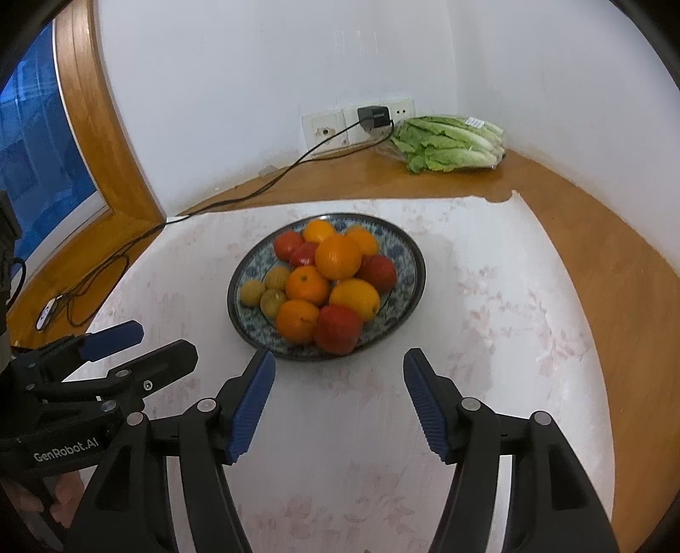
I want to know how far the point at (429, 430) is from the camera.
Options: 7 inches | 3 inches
3 inches
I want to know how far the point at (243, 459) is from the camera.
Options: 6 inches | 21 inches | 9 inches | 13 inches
6 inches
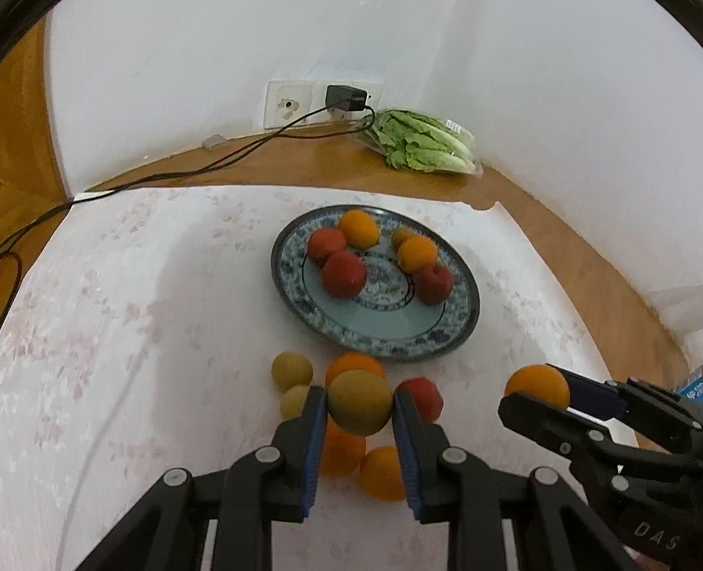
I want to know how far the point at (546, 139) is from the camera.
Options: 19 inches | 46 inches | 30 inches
19 inches
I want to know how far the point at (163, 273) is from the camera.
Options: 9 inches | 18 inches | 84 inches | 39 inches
9 inches
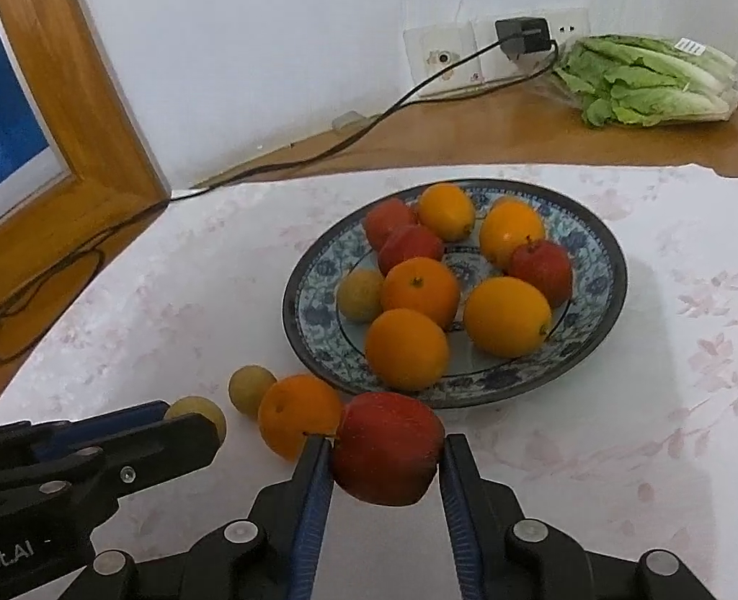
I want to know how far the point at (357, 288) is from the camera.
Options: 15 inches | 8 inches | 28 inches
8 inches
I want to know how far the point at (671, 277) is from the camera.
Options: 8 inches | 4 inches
8 inches
